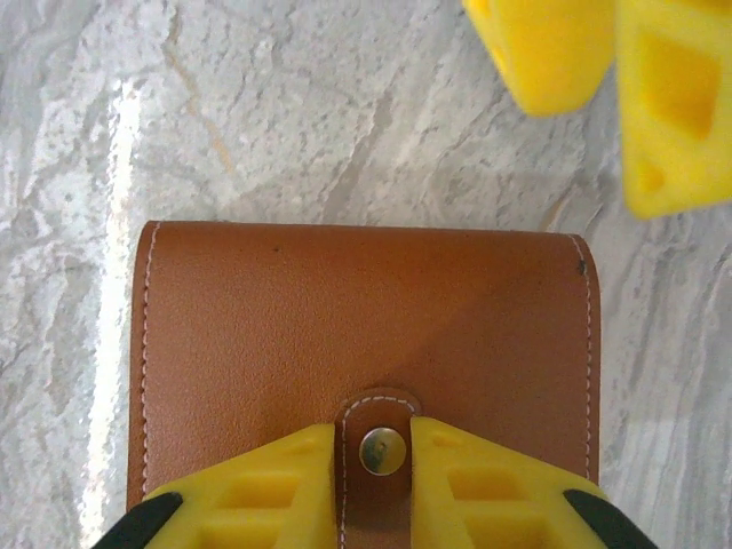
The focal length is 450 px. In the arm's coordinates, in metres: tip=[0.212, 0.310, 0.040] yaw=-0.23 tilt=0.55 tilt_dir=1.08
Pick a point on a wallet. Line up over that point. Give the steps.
Wallet: pixel (272, 331)
Going straight down, the gripper lands at: (372, 444)
Error right in the image ≈ -0.020 m
Error up in the image ≈ 0.024 m
Image right, in the arm's axes = (cos(yaw), sin(yaw)) = (cos(-0.23), sin(-0.23)) = (0.974, -0.228)
Image up, in the arm's axes = (-sin(yaw), cos(yaw)) = (0.228, 0.974)
Move = error right × image right + error up × image up = -0.020 × (0.974, -0.228) + 0.024 × (0.228, 0.974) = (-0.014, 0.028) m
Goal = tip + move = (0.212, 0.310) + (-0.014, 0.028) = (0.198, 0.338) m
Length of the move = √((-0.014)² + 0.028²) = 0.031 m
Lined up already (within 0.02 m)? 0.031 ≥ 0.02, so no
